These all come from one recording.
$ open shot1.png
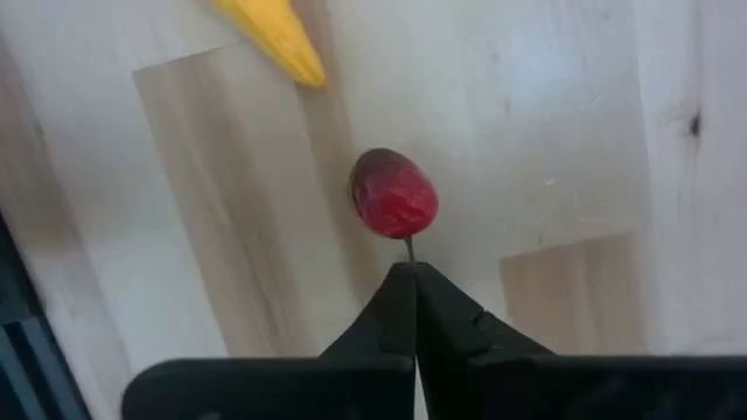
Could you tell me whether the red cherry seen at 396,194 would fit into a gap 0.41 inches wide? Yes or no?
No.

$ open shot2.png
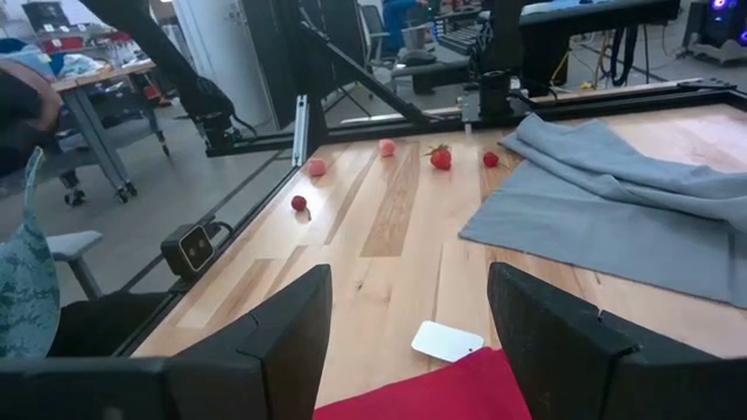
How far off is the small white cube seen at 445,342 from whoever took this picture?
11.5 inches.

